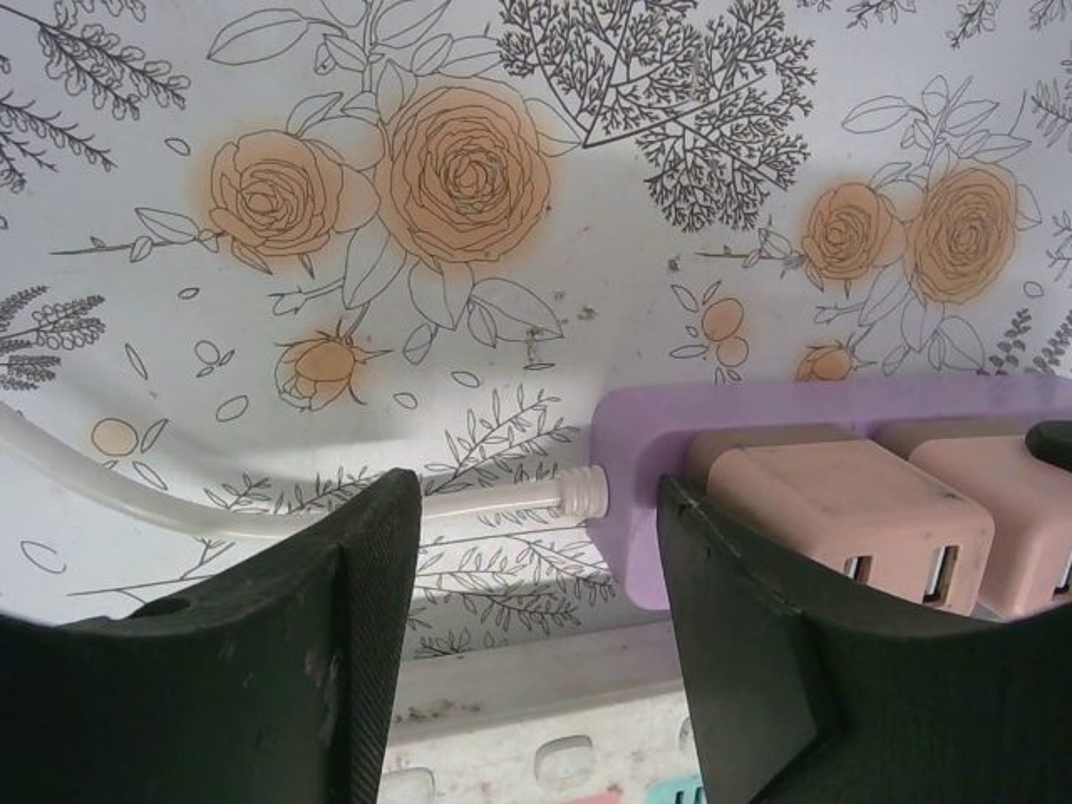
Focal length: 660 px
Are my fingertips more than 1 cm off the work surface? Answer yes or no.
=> yes
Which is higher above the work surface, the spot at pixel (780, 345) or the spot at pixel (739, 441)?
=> the spot at pixel (739, 441)
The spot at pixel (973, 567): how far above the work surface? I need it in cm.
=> 8 cm
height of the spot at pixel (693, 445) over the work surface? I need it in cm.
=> 4 cm
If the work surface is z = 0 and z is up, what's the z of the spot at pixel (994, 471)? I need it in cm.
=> 7 cm
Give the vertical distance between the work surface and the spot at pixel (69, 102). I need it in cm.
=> 0 cm
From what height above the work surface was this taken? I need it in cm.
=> 16 cm
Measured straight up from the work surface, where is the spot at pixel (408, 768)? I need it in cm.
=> 3 cm
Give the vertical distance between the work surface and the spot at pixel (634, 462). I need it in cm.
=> 3 cm
